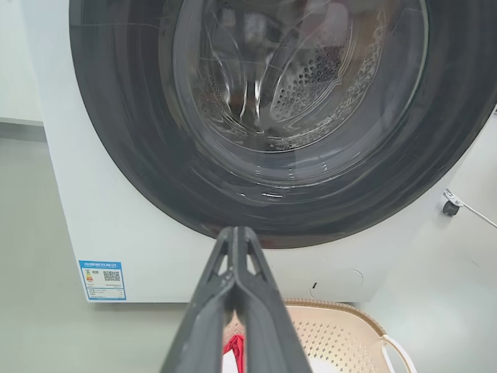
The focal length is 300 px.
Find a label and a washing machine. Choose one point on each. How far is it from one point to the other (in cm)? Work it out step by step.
Label: at (101, 272), depth ≈ 52.0 cm
Washing machine: at (277, 112), depth ≈ 41.8 cm
Gap across the image ≈ 37.8 cm
Depth gap = 52.0 − 41.8 = 10.2 cm
Straight-line distance = √(gap across the image² + depth gap²) = √(37.8² + 10.2²) = 39.2 cm
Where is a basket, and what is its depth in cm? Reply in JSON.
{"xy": [345, 340], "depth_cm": 51.2}
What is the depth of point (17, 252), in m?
0.672
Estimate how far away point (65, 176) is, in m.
0.390
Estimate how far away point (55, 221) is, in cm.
77.2
